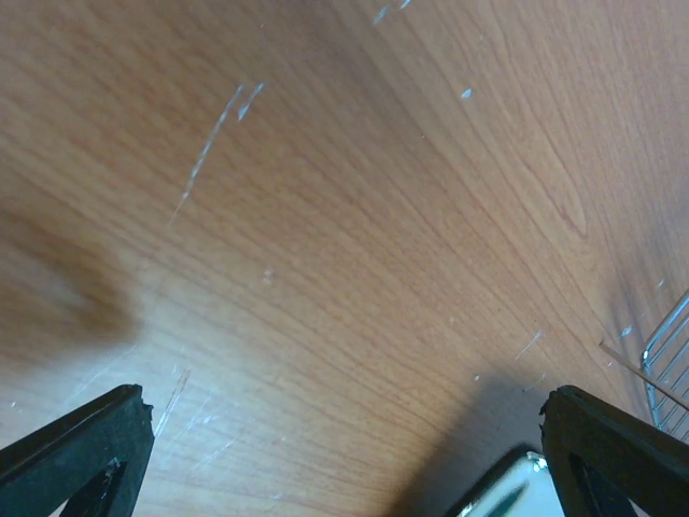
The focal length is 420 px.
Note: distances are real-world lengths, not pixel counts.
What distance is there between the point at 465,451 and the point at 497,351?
0.187 ft

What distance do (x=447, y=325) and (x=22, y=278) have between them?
141mm

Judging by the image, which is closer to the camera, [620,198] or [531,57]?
[531,57]

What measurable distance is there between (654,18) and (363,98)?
14.5 centimetres

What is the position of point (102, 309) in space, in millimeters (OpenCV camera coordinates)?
(-59, 12, 103)

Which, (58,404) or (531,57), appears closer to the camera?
(58,404)

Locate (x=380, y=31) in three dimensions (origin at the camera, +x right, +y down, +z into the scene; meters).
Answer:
(0.011, -0.063, 0.116)

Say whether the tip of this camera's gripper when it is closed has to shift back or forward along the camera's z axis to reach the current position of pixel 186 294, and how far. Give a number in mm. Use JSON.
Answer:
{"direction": "forward", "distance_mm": 18}

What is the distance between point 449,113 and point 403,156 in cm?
2.2

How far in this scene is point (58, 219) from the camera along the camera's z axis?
9.3cm

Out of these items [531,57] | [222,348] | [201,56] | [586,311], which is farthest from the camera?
[586,311]

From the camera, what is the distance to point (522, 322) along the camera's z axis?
199 millimetres

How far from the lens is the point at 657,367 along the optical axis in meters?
0.306

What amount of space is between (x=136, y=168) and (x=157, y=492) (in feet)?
0.323

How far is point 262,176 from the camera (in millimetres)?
113

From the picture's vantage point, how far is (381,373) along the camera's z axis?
0.530ft

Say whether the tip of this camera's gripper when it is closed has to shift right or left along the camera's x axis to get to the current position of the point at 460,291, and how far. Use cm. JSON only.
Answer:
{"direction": "right", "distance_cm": 4.6}

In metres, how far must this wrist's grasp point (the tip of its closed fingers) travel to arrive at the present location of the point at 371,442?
0.087

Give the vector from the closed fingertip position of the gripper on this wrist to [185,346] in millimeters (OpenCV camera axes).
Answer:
(-45, -11, 23)

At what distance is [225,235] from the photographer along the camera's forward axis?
4.45 inches

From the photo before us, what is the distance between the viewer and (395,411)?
173mm

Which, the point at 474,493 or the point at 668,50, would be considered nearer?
the point at 668,50

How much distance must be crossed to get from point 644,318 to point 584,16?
0.201m

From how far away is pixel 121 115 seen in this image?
9.2 centimetres

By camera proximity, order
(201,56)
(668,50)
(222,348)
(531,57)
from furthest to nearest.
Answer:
(668,50), (531,57), (222,348), (201,56)

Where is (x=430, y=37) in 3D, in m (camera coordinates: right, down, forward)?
(0.026, -0.066, 0.124)

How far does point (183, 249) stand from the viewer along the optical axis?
4.28 inches
